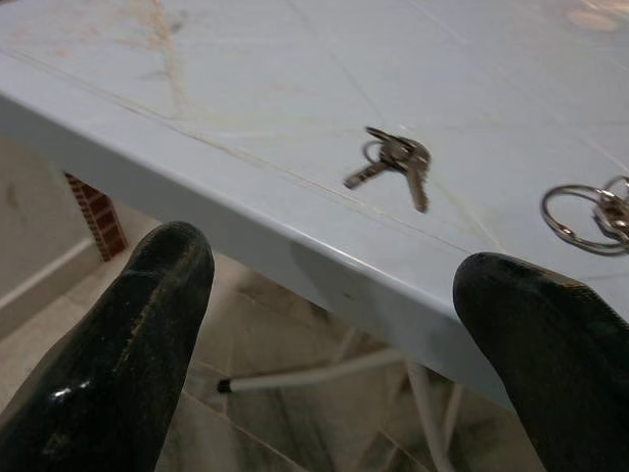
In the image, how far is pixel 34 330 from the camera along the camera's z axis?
0.86 metres

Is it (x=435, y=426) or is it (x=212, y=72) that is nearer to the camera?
(x=212, y=72)

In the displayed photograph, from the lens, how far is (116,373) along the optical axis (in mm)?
56

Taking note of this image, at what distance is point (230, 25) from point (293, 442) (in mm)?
732

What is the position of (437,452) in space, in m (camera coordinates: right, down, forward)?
(0.197, 0.348, 0.666)

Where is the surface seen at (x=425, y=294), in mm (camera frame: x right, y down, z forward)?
(43, 23, 162)

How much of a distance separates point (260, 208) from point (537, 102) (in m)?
0.21

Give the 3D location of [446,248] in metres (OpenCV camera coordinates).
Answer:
(0.057, 0.005, 0.179)

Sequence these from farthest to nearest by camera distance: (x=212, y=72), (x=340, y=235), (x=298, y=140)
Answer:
(x=212, y=72), (x=298, y=140), (x=340, y=235)

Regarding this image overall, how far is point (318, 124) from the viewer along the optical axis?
0.23 metres

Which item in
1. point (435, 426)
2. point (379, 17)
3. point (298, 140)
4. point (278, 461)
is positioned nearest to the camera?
point (298, 140)

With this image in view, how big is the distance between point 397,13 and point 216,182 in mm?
255

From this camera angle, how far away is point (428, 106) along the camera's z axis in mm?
254

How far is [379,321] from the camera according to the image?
18.0cm

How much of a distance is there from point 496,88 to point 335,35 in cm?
12.3

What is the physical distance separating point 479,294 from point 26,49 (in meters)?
0.31

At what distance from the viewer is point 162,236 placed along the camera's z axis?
91mm

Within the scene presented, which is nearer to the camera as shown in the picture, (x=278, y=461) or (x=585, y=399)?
(x=585, y=399)

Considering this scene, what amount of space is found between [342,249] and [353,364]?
578mm

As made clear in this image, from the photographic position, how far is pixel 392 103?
0.25 meters

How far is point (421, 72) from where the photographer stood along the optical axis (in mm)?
285

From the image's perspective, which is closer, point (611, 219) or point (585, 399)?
point (585, 399)

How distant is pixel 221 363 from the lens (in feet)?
2.79
